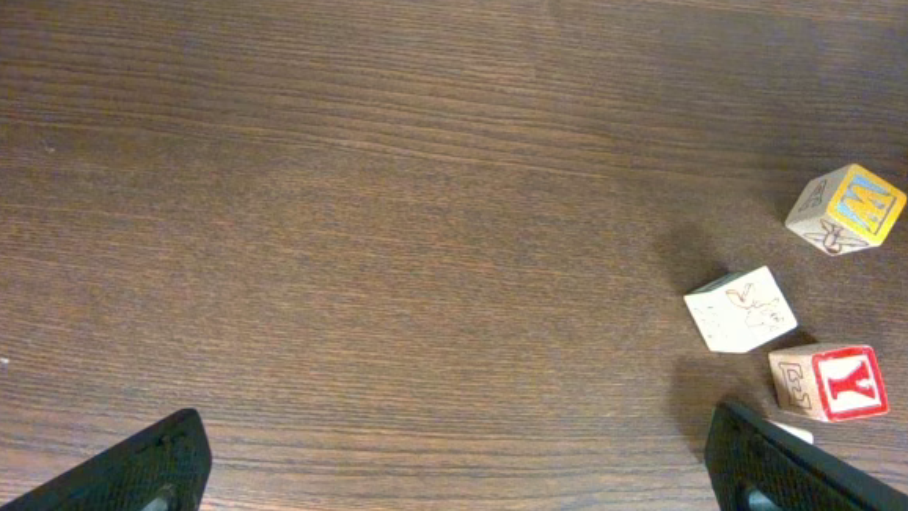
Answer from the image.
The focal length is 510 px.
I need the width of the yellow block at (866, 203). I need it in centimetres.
3.1 centimetres
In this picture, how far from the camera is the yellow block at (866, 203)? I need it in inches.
9.4 inches
